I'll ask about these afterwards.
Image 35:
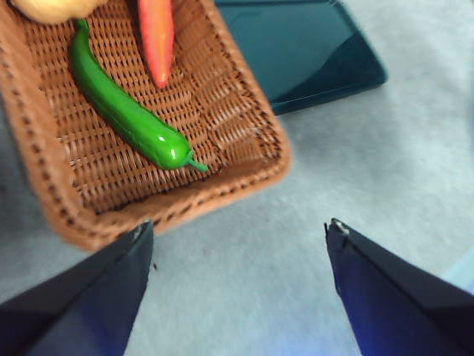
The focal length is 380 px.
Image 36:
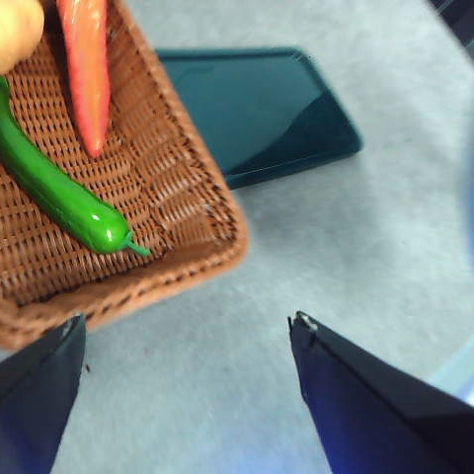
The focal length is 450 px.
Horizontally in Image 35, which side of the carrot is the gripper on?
right
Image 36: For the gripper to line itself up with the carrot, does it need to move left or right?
left
